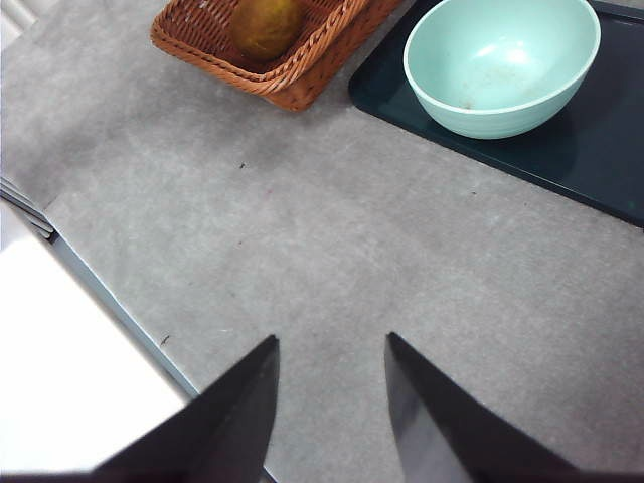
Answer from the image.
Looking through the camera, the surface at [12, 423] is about 35 centimetres away.
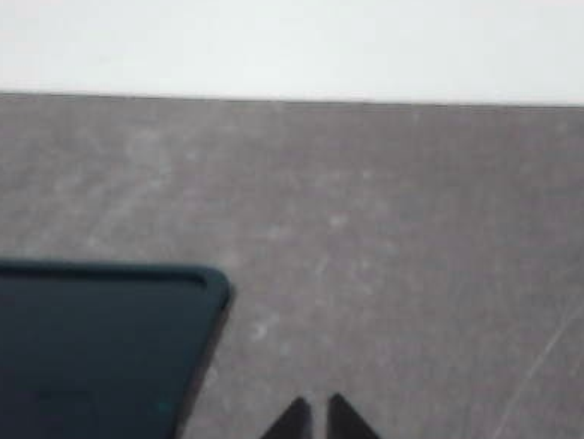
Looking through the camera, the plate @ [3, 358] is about 34 centimetres away.
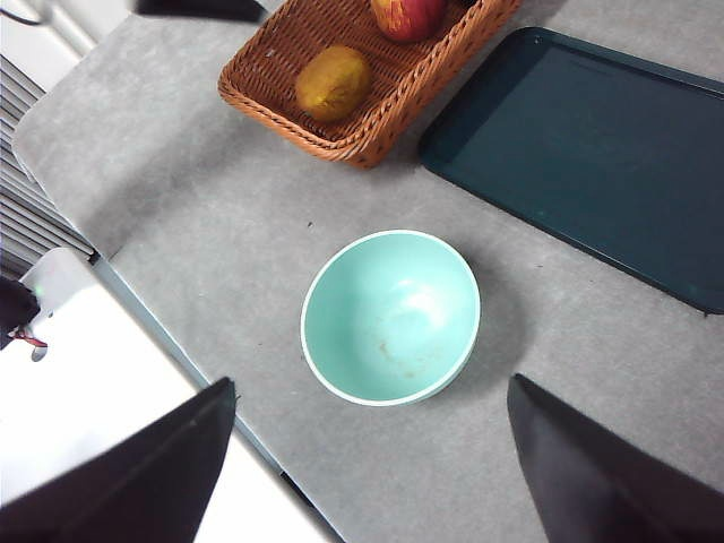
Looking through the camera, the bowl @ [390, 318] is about 38 centimetres away.
